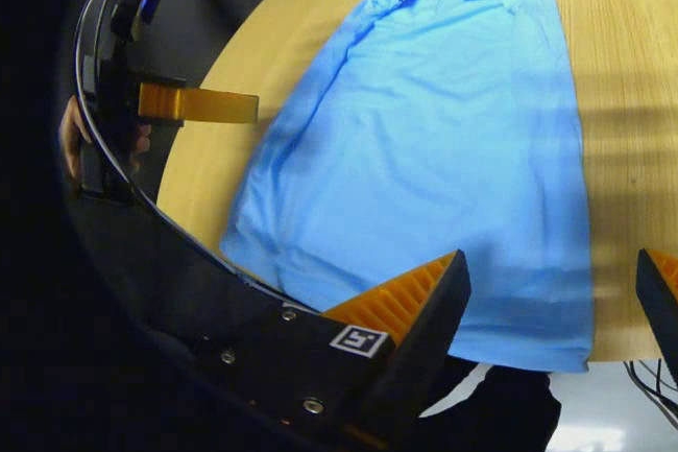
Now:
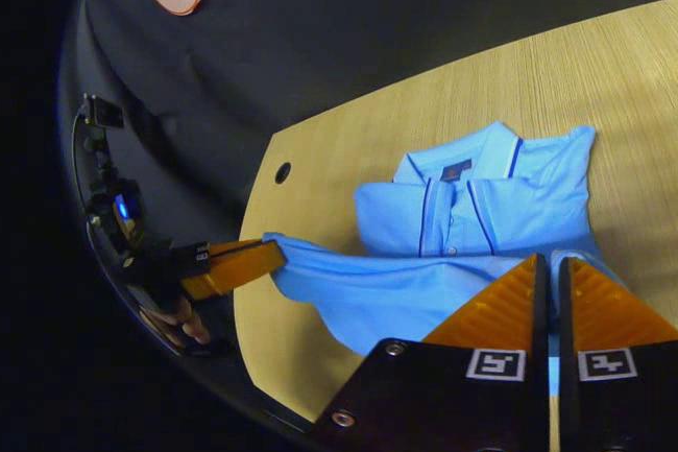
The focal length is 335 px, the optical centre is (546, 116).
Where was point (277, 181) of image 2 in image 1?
out of view
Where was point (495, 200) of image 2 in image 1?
out of view
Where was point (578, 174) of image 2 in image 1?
out of view
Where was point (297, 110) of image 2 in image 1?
out of view
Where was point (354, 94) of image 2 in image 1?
out of view
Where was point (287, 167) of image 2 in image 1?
out of view
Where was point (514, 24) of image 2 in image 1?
out of view
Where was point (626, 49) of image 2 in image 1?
out of view
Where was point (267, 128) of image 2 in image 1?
out of view
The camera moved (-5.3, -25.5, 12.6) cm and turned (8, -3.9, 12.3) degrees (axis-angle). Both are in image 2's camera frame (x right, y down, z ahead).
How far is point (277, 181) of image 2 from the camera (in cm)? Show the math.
In image 1: out of view, so can't triangulate
Estimated depth ≈ 46.6 cm
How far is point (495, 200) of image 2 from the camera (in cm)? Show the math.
In image 1: out of view, so can't triangulate
Estimated depth ≈ 30.4 cm
